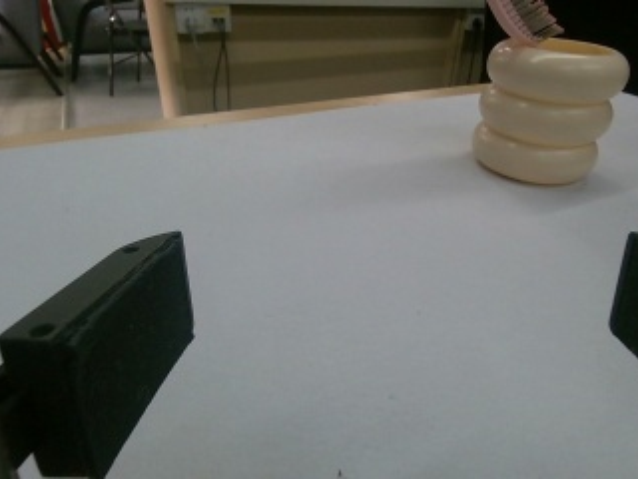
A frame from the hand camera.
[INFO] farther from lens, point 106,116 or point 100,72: point 100,72
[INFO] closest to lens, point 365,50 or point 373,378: point 373,378
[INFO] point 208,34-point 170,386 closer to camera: point 170,386
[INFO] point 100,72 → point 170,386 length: 12.4 feet
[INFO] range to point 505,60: 1.0 feet
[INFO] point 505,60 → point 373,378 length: 0.9 feet
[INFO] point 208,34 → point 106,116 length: 4.5 feet
